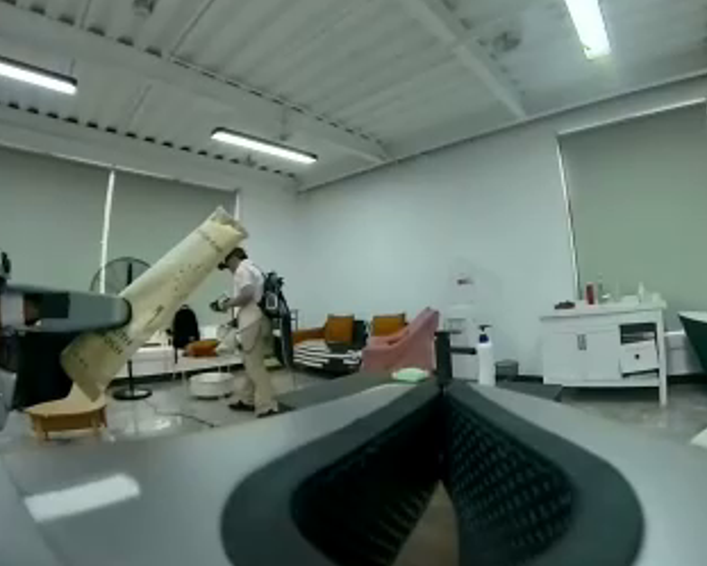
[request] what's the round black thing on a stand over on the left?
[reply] it's a standing fan.
[request] Tell me the distance between the camera and the point at pixel column 155, row 303. (in feet)
[reply] 1.0
[request] What distance separates the point at column 426, row 239 from the point at column 198, row 276 in feet?
[reply] 12.1
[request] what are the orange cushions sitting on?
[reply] they're on the seating by the back wall.
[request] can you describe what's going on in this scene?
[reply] it's a big room with white walls, a metal ceiling and long strip lights. a person wearing a backpack-like rig is standing near some seating, with a fan and a white cabinet elsewhere in the room. up close there are dark gripper fingers and another gripper holding a pale, crinkly package.
